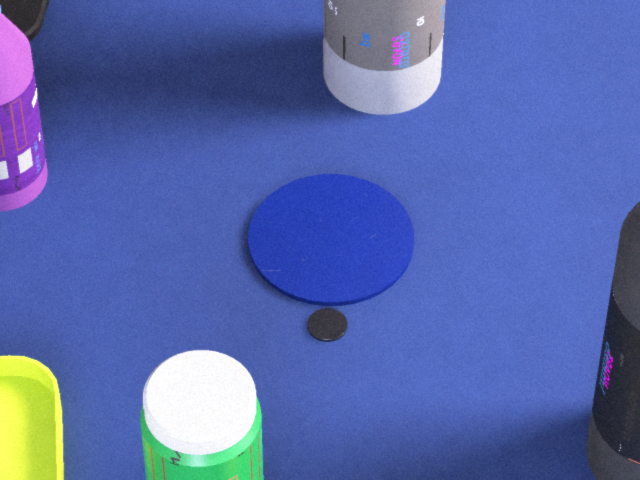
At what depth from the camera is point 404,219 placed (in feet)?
4.60

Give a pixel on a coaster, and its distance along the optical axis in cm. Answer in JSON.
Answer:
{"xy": [331, 240], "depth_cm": 139.0}

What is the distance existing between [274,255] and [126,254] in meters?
0.09

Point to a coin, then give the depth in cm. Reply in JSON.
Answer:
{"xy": [327, 324], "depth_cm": 135.2}

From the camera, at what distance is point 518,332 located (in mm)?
1351

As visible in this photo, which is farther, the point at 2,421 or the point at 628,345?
the point at 2,421

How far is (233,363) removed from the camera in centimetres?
115.6

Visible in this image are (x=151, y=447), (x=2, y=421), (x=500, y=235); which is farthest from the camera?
(x=500, y=235)

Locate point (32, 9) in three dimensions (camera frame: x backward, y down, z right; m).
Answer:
(-1.507, -0.151, -0.189)

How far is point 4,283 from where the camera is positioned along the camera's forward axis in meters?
1.37

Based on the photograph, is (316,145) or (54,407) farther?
(316,145)

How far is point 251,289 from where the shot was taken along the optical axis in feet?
4.50

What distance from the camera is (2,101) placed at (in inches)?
52.67

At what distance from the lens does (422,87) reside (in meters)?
1.46

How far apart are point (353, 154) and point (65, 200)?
182 mm

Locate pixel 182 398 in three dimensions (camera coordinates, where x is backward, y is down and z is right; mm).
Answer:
(-1142, 79, -68)

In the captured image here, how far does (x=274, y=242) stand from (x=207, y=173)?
0.07m

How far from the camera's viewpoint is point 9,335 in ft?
4.43

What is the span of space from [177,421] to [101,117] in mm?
373
